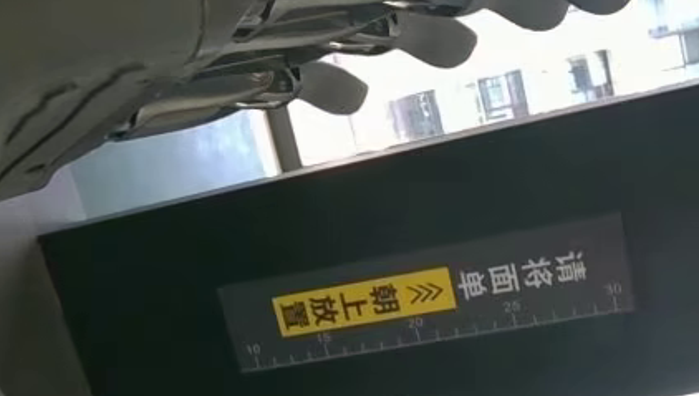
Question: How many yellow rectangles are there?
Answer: There is one yellow rectangle.

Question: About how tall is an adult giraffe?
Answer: About 5 metres

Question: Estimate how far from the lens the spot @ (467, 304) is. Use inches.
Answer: 12.4 in.

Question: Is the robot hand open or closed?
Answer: The hand looks open, with its fingers extended.

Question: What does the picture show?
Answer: A metallic robot hand with grey fingertips reaches over a dark panel bearing a ruler scale and Chinese text, with bright windows behind.

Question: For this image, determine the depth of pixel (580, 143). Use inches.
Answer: 11.5 in.

